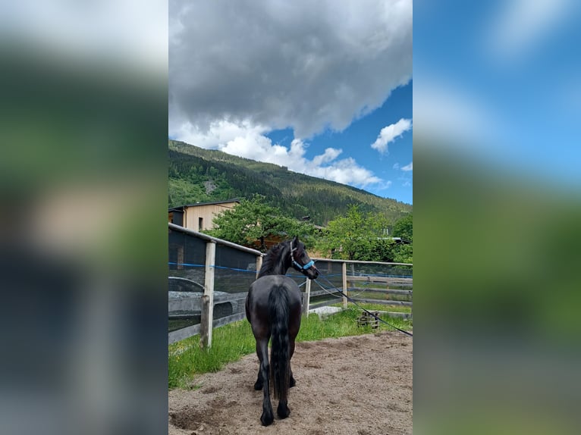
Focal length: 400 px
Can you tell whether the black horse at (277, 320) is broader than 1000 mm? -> no
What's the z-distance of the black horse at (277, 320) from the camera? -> 433.9 cm
